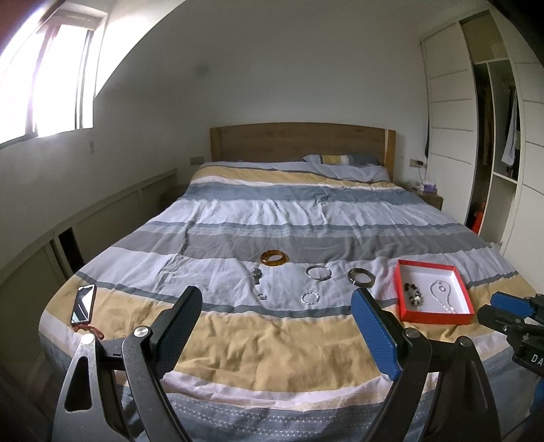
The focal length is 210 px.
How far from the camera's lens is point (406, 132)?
1.734 m

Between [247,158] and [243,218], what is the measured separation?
4.028 ft

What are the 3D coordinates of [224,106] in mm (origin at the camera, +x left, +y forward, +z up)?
(516, 1779, 1254)

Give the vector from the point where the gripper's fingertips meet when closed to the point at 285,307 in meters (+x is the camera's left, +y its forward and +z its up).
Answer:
(-0.021, 0.312, -0.132)

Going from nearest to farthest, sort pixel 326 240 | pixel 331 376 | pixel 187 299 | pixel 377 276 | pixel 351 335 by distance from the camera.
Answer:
1. pixel 187 299
2. pixel 331 376
3. pixel 351 335
4. pixel 377 276
5. pixel 326 240

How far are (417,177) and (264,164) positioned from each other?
5.527 feet

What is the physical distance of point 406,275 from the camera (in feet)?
1.673

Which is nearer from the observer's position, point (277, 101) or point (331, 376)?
point (331, 376)

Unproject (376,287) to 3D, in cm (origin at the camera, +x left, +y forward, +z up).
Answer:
(-25.0, 47.2, -14.0)

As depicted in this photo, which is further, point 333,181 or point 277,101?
point 277,101

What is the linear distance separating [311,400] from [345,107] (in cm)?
217.3

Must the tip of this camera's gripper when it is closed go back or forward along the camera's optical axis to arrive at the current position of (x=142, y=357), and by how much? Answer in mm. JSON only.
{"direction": "back", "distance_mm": 77}

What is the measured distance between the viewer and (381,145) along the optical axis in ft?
5.822

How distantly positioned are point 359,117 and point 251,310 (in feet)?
6.708

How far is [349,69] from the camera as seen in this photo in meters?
1.538

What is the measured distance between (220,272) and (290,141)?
1636 millimetres

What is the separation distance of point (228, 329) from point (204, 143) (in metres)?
2.026

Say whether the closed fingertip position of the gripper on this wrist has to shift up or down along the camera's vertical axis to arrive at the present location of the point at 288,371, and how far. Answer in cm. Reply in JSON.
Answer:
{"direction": "down", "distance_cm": 19.5}

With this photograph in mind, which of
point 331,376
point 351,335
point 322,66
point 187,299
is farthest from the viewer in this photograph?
point 322,66

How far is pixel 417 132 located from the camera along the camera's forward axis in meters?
1.708

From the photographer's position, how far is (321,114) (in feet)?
5.788

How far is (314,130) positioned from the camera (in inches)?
70.39

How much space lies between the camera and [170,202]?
6.264 feet

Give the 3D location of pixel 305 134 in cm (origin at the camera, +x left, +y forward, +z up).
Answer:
(-27.4, 180.8, 91.8)

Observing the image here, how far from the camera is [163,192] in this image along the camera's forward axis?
6.077 feet

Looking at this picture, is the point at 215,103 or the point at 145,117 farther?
the point at 215,103

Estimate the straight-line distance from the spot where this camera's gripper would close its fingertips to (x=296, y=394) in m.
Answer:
0.255
